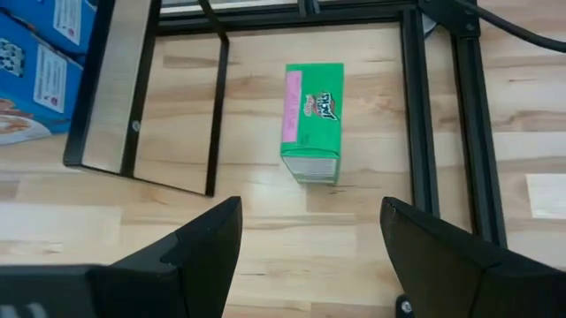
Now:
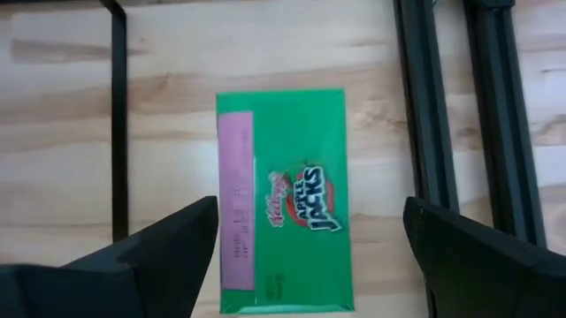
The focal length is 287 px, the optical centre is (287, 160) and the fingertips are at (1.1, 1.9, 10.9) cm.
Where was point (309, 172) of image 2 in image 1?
[324, 95]
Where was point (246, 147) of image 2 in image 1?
[297, 84]
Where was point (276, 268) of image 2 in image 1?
[306, 131]
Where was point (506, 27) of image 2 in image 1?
[475, 50]
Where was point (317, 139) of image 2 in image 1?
[329, 82]
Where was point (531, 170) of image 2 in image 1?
[490, 147]
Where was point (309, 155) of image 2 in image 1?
[324, 88]
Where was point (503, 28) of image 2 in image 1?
[473, 51]
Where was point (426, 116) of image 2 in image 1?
[415, 104]
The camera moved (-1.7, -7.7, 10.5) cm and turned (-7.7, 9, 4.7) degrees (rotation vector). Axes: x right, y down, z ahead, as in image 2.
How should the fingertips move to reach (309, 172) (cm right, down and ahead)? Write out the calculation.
Same point in image 1: (324, 95)
Lens distortion: small
With the camera's turn undone = (324, 95) rotated by (7.7, -9, -4.7) degrees = (272, 52)
Parallax in y = 52 − 172 = -120 px
Pixels from centre = 52 − 160 = -108 px
Depth = (focal length × move down − pixels from centre × move ahead) / parallax = (287 × (-7.7) − (-108) × 10.5) / (-120) = (-2209.9 − (-1134)) / (-120) = -1075.9 / (-120) = 9.0 cm
Right of the camera = (x − centre x) × depth / focal length = (309 − 287) × 9.0 / 287 = 0.7 cm
Down from the camera = (y − centre y) × depth / focal length = (172 − 160) × 9.0 / 287 = 0.4 cm
Offset = (right, down, depth) − fingertips = (0.7, 0.4, 9.0) − (1.1, 1.9, 10.9) = (-0.4, -1.5, -1.9) cm
Between the fingers? no
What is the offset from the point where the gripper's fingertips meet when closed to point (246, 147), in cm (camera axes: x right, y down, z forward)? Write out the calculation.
Same point in image 1: (297, 84)
Lens distortion: small
With the camera's turn undone = (297, 84) rotated by (7.7, -9, -4.7) degrees = (243, 41)
Parallax in y = 41 − 147 = -106 px
Pixels from centre = 41 − 160 = -119 px
Depth = (focal length × move down − pixels from centre × move ahead) / parallax = (287 × (-7.7) − (-119) × 10.5) / (-106) = (-2209.9 − (-1249.5)) / (-106) = -960.4 / (-106) = 9.1 cm
Right of the camera = (x − centre x) × depth / focal length = (246 − 287) × 9.1 / 287 = -1.3 cm
Down from the camera = (y − centre y) × depth / focal length = (147 − 160) × 9.1 / 287 = -0.4 cm
Offset = (right, down, depth) − fingertips = (-1.3, -0.4, 9.1) − (1.1, 1.9, 10.9) = (-2.4, -2.3, -1.8) cm
Between the fingers? no
